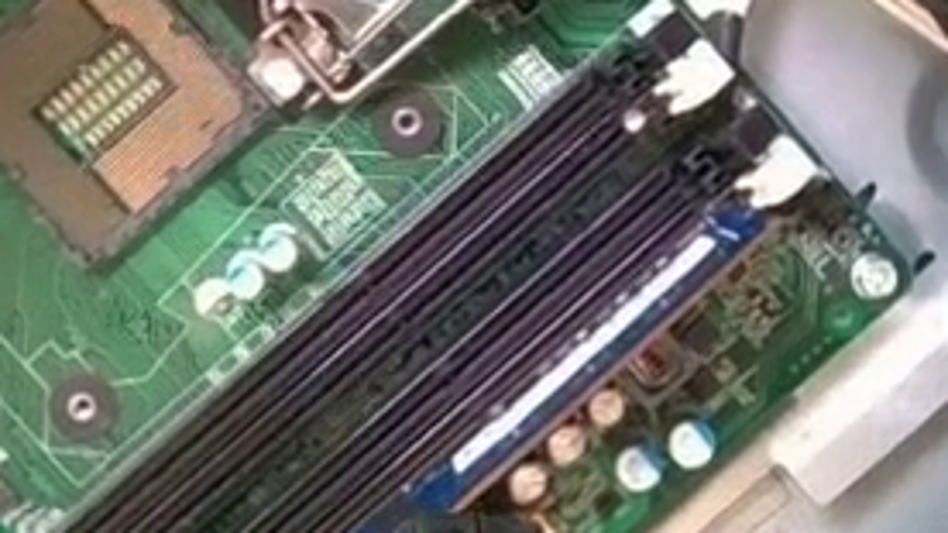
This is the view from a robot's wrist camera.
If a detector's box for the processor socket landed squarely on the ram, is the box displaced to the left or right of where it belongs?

right

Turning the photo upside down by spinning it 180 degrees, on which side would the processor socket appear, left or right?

right

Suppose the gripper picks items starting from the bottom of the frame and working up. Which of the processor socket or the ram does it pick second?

the processor socket

